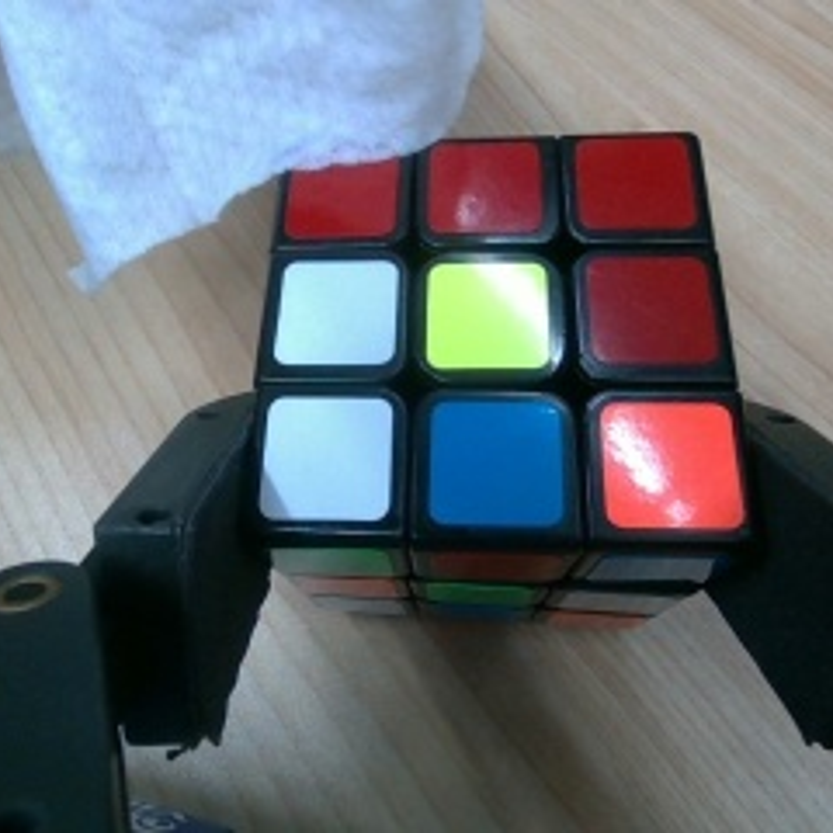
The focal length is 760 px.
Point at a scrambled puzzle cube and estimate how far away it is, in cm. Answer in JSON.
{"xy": [491, 369], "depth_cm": 7.7}
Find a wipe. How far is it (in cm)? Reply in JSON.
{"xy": [213, 85], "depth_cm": 10.2}
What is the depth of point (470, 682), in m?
0.13
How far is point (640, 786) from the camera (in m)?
0.12
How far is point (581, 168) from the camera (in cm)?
8.4
